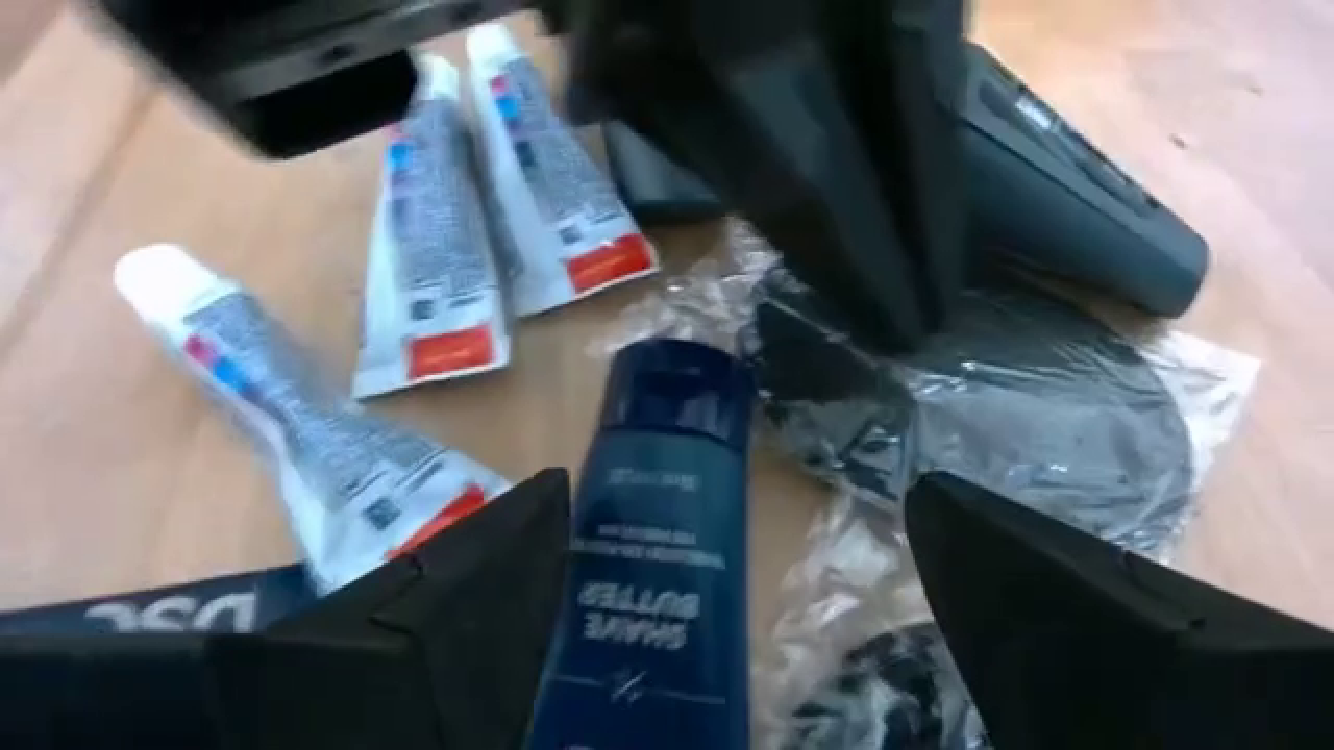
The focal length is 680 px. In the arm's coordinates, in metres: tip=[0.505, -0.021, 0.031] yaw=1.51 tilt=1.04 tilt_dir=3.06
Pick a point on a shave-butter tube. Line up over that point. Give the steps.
Shave-butter tube: at (643, 546)
Where the gripper would land: (731, 498)
Gap right in the image ≈ -0.014 m
Gap up in the image ≈ -0.009 m
Image right, in the arm's axes = (cos(yaw), sin(yaw)) = (cos(1.51), sin(1.51)) = (0.061, 0.998)
Image up, in the arm's axes = (-sin(yaw), cos(yaw)) = (-0.998, 0.061)
Move = gap right × image right + gap up × image up = -0.014 × (0.061, 0.998) + (-0.009) × (-0.998, 0.061) = (0.008, -0.015) m
Target = tip + move = (0.505, -0.021) + (0.008, -0.015) = (0.513, -0.036) m
Length of the move = √(0.008² + (-0.015)²) = 0.017 m
Already lined up (within 0.02 m)? 0.017 < 0.02, so yes
